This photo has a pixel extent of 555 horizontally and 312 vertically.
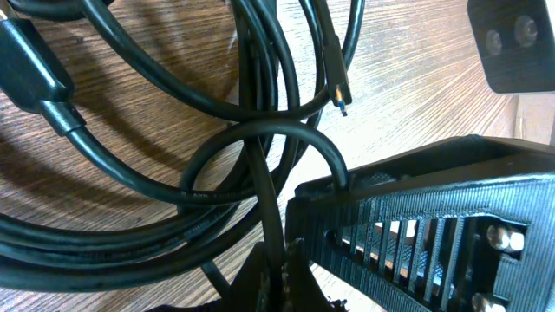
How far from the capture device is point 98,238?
0.093 meters

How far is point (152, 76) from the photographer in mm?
88

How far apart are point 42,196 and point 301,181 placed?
0.411 ft

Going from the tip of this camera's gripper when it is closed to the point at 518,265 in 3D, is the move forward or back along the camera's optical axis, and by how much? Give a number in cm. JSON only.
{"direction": "back", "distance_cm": 2.3}

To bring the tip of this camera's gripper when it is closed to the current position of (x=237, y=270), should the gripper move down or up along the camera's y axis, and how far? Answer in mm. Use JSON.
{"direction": "down", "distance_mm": 29}

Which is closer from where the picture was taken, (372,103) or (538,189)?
(538,189)

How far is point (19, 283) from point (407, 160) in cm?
13.5

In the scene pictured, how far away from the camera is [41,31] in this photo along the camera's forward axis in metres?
0.086

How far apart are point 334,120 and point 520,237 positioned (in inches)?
5.14

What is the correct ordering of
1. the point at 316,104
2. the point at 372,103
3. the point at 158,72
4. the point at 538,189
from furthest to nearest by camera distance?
the point at 372,103 > the point at 316,104 > the point at 158,72 > the point at 538,189

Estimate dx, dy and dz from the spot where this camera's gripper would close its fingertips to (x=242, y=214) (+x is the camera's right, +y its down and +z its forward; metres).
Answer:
(-0.018, -0.003, 0.054)

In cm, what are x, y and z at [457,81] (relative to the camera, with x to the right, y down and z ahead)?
(22.4, -9.4, 34.9)

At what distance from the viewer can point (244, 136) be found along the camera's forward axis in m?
0.101

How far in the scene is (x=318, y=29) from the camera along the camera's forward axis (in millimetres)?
123

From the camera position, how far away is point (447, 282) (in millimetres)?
83

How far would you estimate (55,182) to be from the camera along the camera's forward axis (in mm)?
94

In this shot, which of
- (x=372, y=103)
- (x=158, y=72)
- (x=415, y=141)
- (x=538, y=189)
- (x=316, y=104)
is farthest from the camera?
(x=415, y=141)

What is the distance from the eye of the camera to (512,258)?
73 mm

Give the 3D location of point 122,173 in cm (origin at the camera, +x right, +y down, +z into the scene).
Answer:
(-4.8, 0.5, 8.6)

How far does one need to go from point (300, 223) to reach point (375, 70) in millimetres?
164

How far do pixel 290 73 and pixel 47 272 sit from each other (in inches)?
4.31

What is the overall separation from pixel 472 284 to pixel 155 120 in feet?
0.402

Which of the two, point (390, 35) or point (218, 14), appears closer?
point (218, 14)

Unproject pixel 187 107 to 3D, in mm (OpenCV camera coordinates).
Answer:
(-39, -21, 121)

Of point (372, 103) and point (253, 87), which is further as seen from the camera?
point (372, 103)

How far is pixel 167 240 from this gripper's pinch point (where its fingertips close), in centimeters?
4.3

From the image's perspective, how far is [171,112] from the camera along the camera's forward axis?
0.117 m
